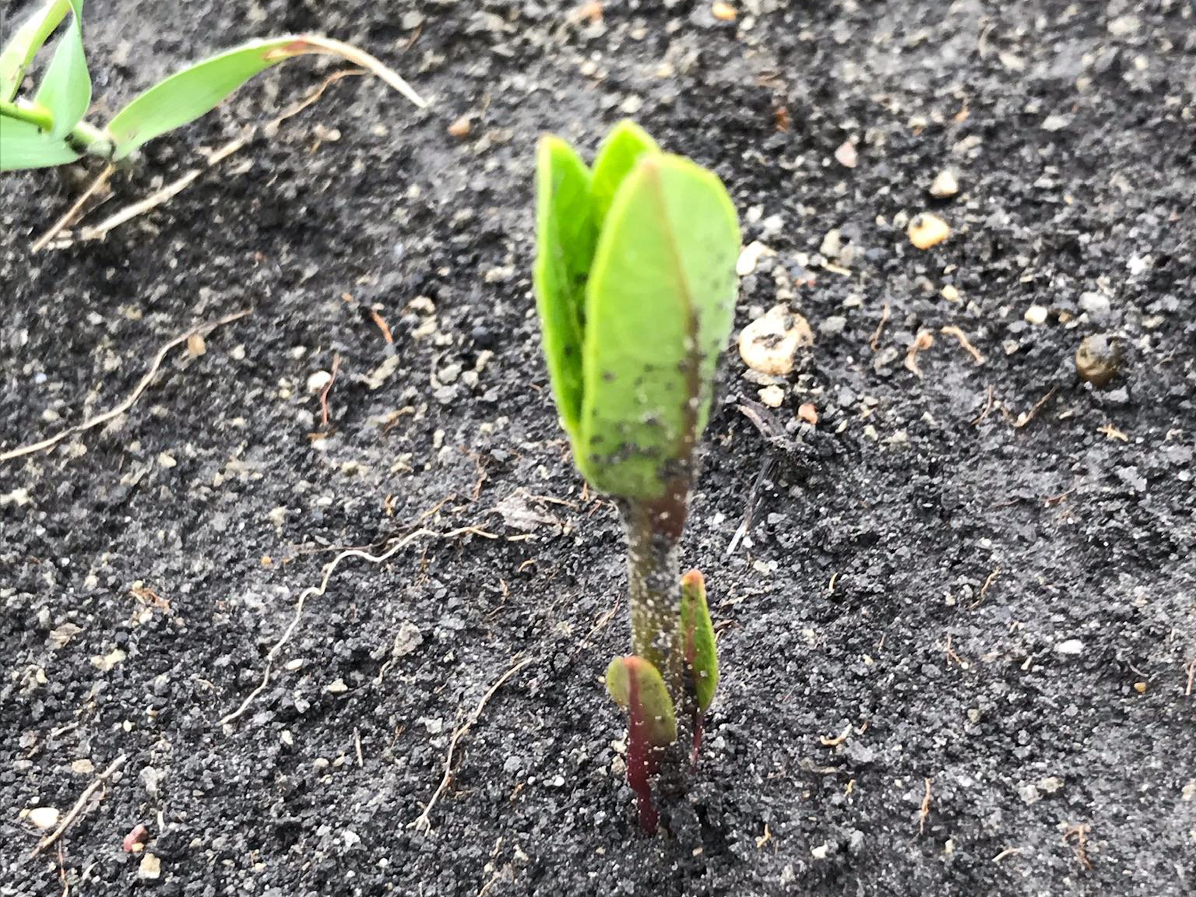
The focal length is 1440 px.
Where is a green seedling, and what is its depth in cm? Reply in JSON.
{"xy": [638, 390], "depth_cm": 10.6}
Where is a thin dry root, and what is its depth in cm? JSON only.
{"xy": [452, 747], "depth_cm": 15.6}
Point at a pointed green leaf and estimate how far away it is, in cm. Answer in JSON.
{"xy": [656, 325], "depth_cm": 10.4}
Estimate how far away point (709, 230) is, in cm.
10.3
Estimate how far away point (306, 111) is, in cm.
19.2
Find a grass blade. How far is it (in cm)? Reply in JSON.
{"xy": [223, 82], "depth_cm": 16.2}
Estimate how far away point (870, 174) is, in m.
0.184
